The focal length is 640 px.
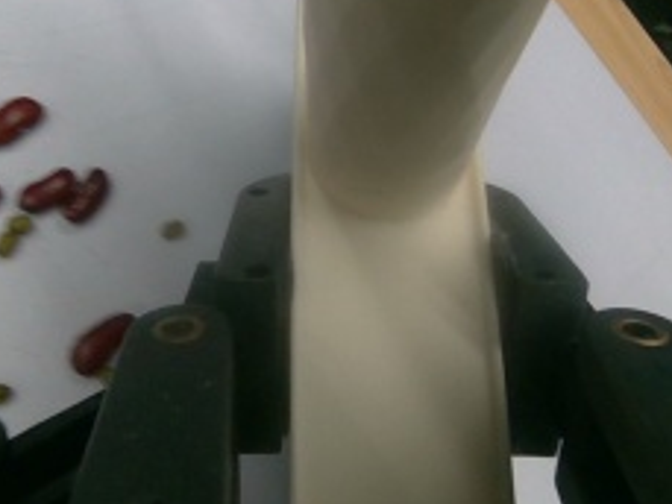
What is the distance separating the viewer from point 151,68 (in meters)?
0.17

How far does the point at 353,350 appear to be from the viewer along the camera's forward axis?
83 mm

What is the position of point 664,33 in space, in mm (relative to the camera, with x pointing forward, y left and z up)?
(1482, -774, 515)

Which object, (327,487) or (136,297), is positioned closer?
(327,487)

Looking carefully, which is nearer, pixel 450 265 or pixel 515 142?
pixel 450 265

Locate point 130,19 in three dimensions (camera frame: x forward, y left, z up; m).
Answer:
(0.177, 0.059, 0.067)

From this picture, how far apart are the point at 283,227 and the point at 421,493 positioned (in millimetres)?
40

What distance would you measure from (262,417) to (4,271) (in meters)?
0.09

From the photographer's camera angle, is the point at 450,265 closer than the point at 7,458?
No

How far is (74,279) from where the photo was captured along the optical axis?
0.14 metres

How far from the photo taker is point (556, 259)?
0.09m

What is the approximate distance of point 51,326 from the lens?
0.14 meters

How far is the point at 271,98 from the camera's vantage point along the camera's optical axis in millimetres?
190

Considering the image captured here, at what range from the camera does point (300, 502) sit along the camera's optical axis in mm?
74

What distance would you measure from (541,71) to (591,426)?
8.57 inches

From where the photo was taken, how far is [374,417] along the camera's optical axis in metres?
0.08

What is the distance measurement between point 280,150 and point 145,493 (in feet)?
0.46

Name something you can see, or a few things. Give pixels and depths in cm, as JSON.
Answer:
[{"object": "handle", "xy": [406, 156], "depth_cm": 8.5}]
